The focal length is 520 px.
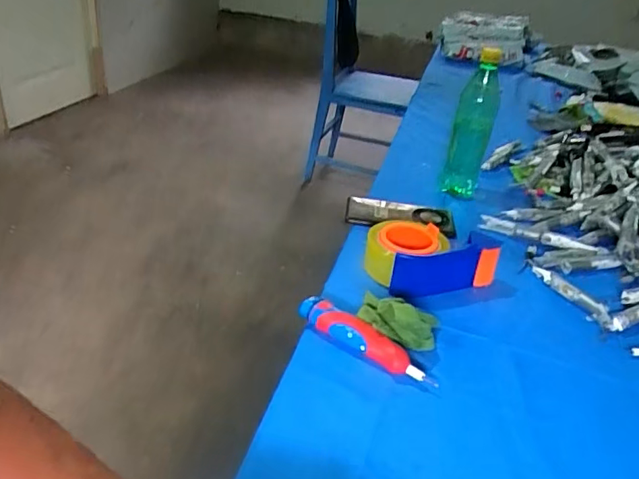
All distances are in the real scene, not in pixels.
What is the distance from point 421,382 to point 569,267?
324 mm

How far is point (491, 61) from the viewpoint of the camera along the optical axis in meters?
0.766

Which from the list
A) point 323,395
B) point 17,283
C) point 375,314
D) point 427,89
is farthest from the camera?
point 17,283

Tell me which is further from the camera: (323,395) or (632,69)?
(632,69)

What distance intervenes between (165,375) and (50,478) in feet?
3.378

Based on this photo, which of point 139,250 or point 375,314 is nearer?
point 375,314

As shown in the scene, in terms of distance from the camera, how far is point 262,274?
1.740 m

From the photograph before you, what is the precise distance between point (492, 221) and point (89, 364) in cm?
105.1

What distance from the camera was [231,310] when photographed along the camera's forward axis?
1639 millimetres

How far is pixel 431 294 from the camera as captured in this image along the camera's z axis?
65.6 cm

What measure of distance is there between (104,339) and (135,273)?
1.394 ft

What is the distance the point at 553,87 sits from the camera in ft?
4.895

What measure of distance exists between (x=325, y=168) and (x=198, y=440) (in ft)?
4.339

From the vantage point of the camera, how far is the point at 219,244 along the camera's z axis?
5.802ft

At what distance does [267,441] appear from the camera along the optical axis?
46.5 centimetres

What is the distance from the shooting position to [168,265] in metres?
1.773

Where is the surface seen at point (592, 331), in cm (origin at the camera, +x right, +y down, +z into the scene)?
(32.0, 10.7, 63.0)

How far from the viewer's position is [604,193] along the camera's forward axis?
853 millimetres

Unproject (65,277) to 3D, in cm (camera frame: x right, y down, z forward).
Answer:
(-77.3, 11.7, 156.1)

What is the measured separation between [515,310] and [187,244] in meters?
1.325

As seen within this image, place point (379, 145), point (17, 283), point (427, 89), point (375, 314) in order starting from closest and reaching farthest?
point (375, 314) → point (427, 89) → point (17, 283) → point (379, 145)

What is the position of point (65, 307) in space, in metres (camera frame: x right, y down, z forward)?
(-0.712, 0.190, 1.440)

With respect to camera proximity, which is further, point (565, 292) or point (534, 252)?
point (534, 252)
